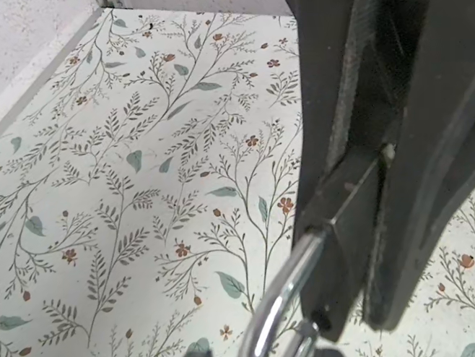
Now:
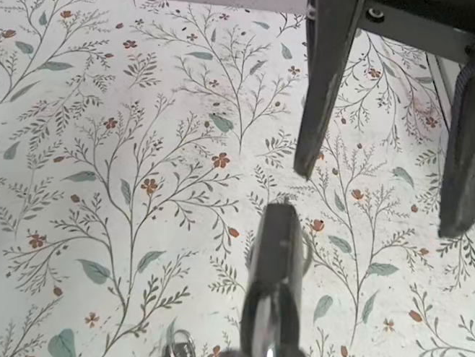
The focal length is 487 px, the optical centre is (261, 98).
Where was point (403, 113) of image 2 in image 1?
out of view
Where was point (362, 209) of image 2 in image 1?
out of view
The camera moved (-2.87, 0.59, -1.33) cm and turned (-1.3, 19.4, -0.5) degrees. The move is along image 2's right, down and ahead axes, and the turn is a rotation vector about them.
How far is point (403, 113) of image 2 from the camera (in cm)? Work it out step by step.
Match in image 1: out of view, so can't triangulate
Depth ≈ 57.2 cm
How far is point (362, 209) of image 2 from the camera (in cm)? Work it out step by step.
Match in image 1: out of view, so can't triangulate
Depth ≈ 47.6 cm
